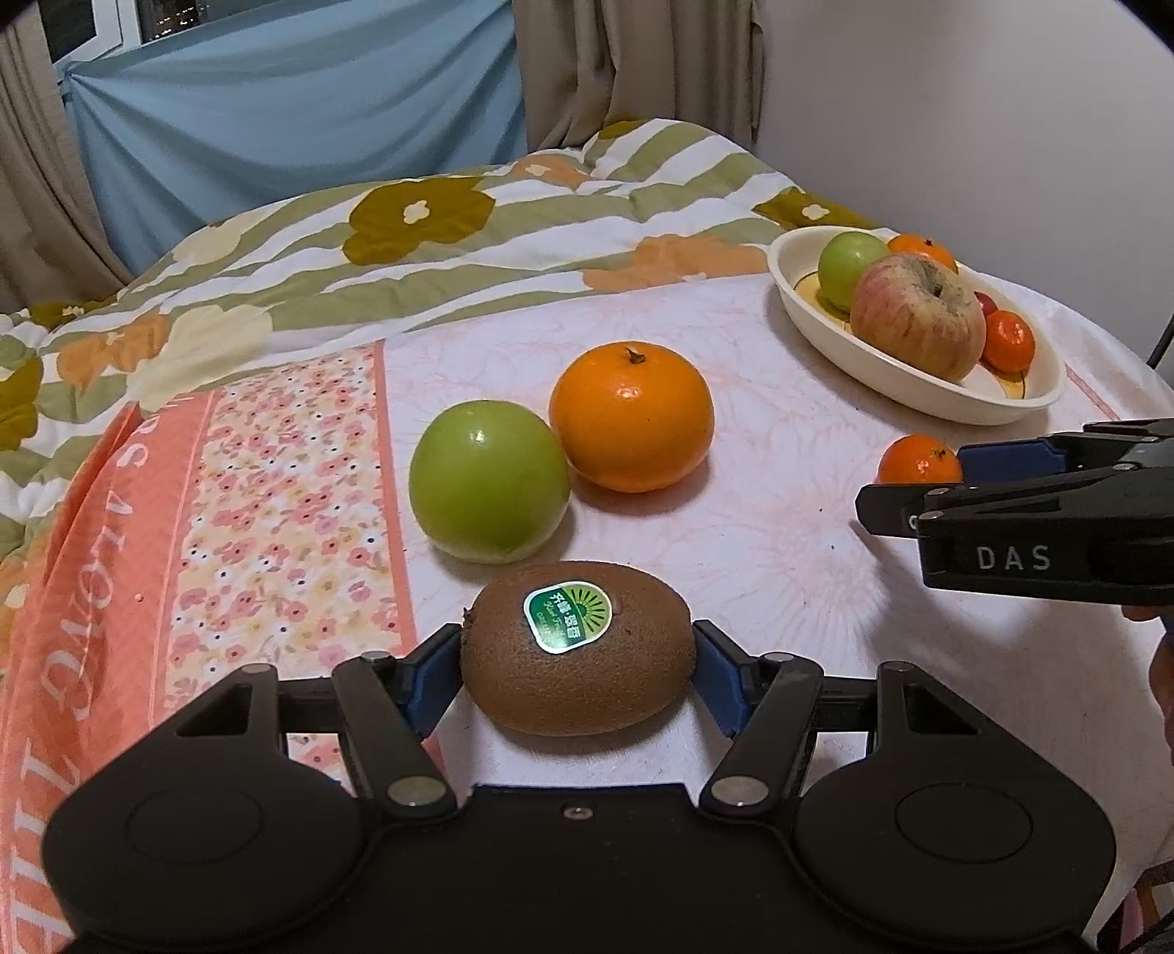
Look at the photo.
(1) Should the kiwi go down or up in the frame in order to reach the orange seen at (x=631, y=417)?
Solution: up
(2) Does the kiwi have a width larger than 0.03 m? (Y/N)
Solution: Y
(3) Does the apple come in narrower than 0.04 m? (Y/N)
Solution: N
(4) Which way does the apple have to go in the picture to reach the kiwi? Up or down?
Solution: down
